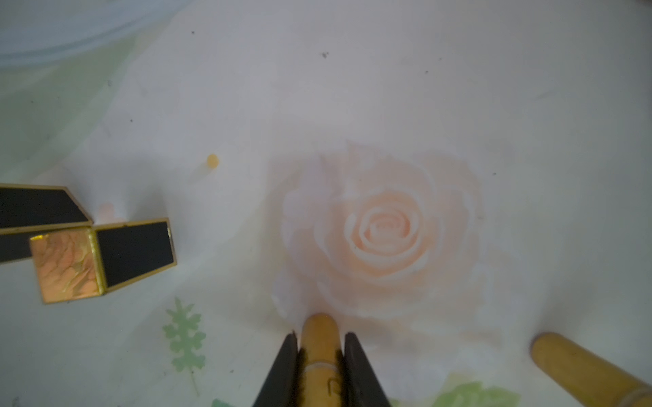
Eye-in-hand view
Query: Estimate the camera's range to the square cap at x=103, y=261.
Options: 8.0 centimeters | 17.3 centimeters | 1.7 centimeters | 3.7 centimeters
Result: 8.0 centimeters
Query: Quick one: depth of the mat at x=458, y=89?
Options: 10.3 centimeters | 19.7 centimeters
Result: 10.3 centimeters
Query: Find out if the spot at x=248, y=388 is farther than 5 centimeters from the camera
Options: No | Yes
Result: Yes
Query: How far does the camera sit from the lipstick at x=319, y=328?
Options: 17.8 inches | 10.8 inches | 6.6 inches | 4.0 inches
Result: 4.0 inches
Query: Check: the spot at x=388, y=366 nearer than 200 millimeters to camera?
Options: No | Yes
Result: Yes
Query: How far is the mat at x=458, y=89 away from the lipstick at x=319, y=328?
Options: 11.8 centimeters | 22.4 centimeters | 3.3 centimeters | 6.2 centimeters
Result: 11.8 centimeters
